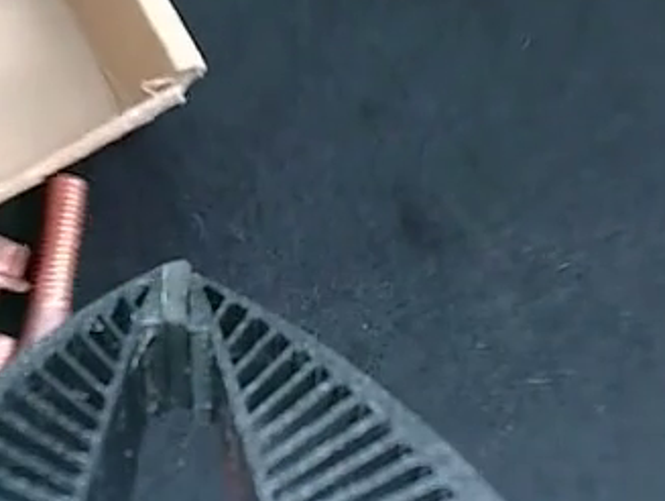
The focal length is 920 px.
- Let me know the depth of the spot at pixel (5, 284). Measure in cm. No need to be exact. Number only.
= 17
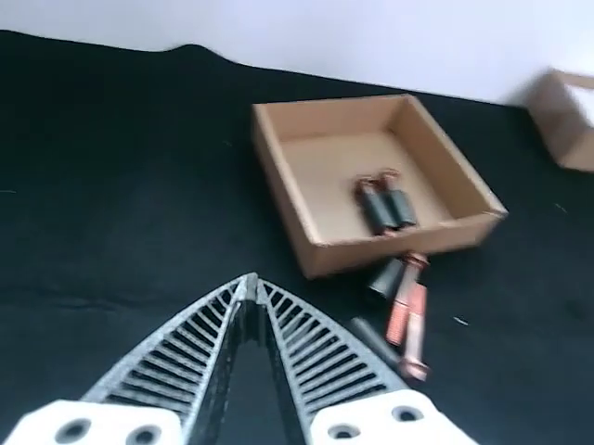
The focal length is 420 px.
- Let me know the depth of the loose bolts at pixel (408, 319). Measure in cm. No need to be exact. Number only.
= 26
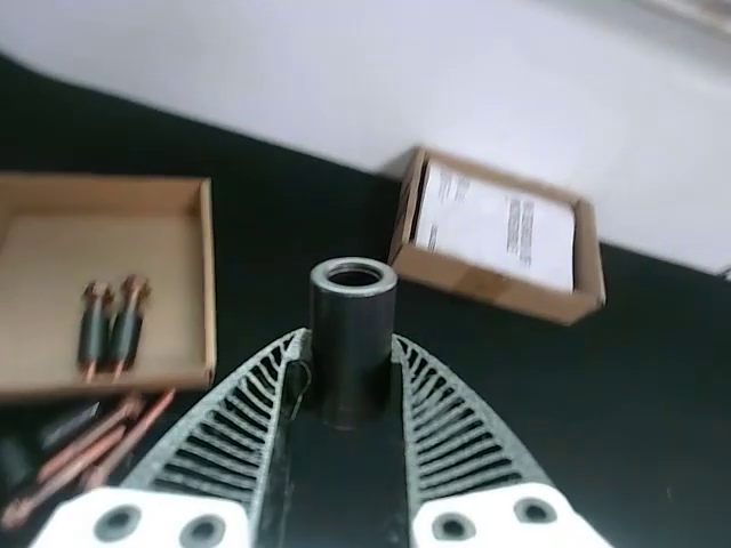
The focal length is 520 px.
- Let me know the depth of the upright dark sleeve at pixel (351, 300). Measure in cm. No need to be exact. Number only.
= 12
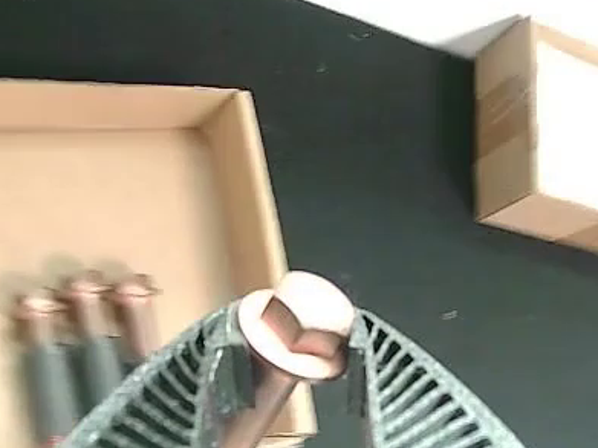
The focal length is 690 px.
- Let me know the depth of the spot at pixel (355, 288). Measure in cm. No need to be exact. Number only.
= 34
